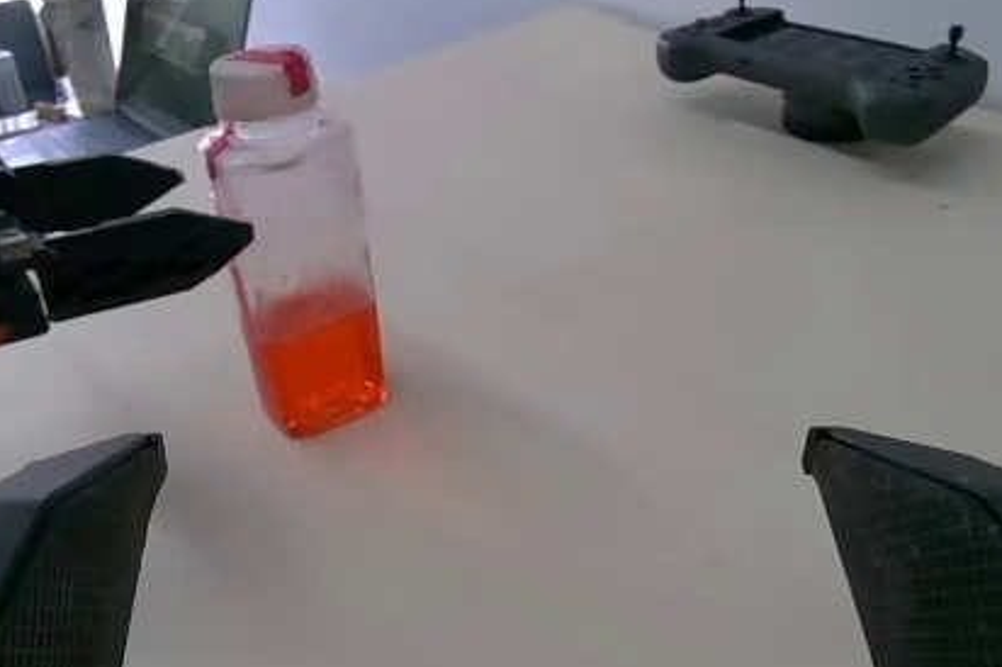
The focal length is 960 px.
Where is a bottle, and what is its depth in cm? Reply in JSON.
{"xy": [283, 159], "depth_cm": 35.8}
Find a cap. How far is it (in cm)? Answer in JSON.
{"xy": [261, 81], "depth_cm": 35.2}
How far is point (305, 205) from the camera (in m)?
0.369
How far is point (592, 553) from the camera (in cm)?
34.6
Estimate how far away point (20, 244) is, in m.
0.326
